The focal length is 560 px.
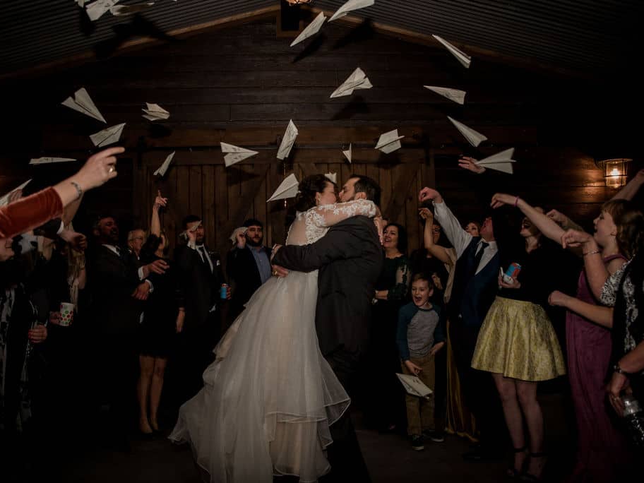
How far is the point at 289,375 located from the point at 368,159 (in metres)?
4.53

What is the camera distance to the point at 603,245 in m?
2.96

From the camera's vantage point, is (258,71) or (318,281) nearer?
(318,281)

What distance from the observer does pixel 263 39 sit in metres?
7.23

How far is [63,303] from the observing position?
12.3 ft

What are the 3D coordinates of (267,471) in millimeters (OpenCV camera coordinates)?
(-258, 1096, 2677)

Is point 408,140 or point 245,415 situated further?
point 408,140

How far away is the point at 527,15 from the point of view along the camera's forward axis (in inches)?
237

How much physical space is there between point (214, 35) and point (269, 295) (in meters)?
5.20

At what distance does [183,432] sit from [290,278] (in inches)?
40.8

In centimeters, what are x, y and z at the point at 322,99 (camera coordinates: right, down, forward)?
(0, -180, 715)

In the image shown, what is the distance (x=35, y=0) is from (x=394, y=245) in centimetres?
413

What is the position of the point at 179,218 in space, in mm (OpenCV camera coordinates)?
(-1718, -276, 6720)

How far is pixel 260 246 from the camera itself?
5.91 m

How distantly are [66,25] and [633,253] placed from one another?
5944 millimetres

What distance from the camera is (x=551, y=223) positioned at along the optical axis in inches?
119

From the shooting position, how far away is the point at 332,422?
286 centimetres

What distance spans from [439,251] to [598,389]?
7.17 feet

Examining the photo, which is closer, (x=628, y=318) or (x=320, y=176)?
(x=628, y=318)

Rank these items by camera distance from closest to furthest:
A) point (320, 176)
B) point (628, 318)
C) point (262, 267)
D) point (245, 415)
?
point (628, 318) → point (245, 415) → point (320, 176) → point (262, 267)

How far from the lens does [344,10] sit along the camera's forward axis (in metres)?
3.94

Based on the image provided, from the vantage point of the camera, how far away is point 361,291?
9.72 ft

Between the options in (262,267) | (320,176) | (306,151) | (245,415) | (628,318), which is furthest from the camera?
(306,151)
